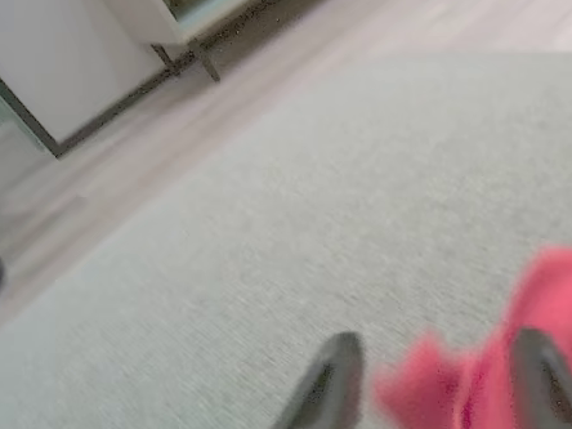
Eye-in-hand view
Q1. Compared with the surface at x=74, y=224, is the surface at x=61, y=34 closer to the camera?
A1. No.

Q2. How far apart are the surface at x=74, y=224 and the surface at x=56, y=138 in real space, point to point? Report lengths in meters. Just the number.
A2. 0.67

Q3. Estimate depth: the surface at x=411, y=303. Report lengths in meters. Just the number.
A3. 0.24

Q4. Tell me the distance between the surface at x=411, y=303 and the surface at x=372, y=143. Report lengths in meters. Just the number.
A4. 0.16

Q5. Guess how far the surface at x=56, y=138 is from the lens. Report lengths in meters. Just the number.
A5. 2.29

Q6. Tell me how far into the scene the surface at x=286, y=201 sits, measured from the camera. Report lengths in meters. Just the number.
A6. 0.37

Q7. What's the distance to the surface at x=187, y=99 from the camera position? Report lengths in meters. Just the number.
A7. 2.08

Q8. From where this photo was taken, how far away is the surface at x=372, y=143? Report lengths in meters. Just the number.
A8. 0.38

